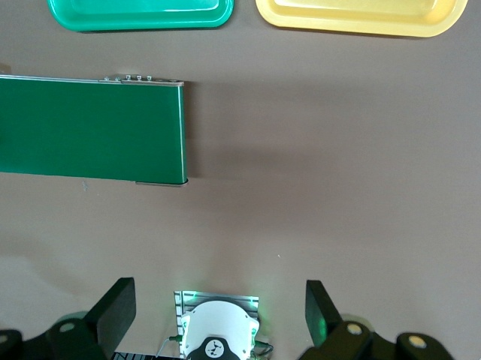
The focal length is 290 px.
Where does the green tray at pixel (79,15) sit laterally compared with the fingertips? 22.1 cm left
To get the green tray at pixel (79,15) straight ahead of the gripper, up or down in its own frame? Up
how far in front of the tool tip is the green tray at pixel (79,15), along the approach Around 28.4 cm
